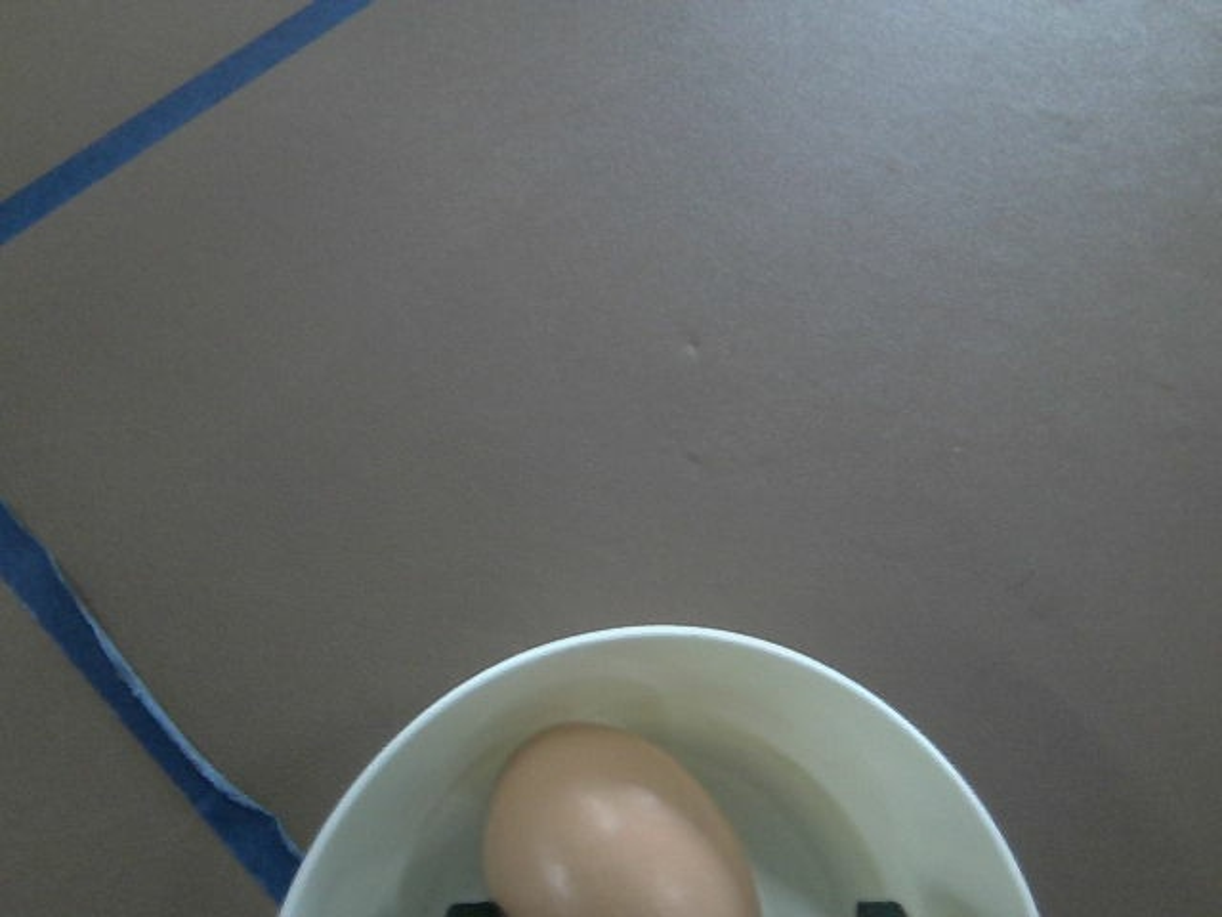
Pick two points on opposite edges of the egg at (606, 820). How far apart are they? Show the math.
Physical size ~ 4.2 cm
Opposite edges: (487, 820), (726, 820)
Size in the image = 726 - 487 = 239 px
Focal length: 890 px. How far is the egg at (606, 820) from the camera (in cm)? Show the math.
Depth = focal length * physical size / size in the image = 890 * 4.2 / 239 = 15.6 cm
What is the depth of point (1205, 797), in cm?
19.8
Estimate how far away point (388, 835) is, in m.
0.154
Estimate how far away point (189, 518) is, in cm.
19.6
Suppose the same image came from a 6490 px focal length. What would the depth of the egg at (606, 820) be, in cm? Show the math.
Depth = focal length * physical size / size in the image = 6490 * 4.2 / 239 = 114.1 cm
